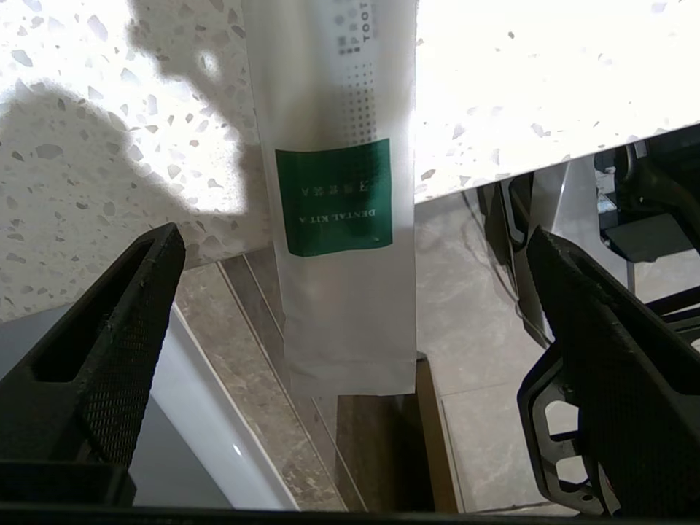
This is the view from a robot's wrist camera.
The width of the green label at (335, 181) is 27 mm.
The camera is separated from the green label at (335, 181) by 115 mm.
